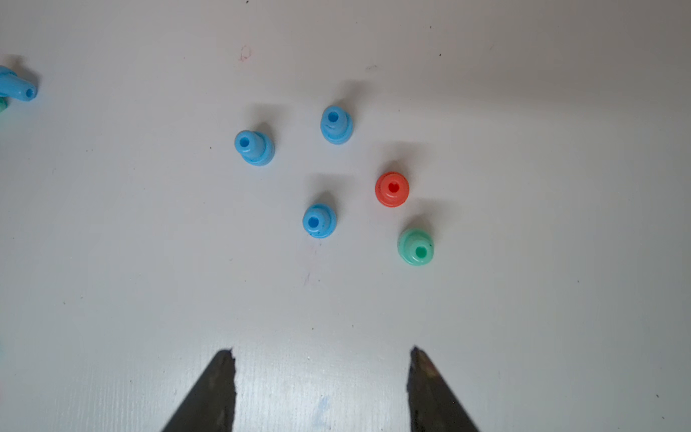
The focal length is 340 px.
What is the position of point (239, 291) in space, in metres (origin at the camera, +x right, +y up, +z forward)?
(-0.090, -0.058, 0.285)

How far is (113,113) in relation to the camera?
0.286m

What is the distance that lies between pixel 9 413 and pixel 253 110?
13.03 inches

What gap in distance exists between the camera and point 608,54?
27.1 centimetres

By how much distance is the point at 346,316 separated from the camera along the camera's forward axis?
28.2 centimetres

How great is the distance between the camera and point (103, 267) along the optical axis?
0.948 ft

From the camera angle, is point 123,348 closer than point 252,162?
No

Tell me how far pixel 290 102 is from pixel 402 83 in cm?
9.6

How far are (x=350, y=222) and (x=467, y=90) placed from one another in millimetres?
138

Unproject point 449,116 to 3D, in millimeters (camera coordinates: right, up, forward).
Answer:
(84, 77, 276)

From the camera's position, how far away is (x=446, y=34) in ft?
0.903

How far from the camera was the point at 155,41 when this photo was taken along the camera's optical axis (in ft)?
0.931

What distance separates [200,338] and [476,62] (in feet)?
1.031

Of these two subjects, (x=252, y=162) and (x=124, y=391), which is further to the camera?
(x=124, y=391)

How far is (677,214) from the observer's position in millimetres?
272

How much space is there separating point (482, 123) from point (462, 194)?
56 millimetres

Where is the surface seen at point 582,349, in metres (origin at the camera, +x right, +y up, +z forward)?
(0.175, -0.091, 0.276)

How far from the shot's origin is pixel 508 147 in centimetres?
27.5

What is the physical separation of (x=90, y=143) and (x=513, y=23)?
382mm

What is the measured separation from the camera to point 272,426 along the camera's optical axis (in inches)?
11.25
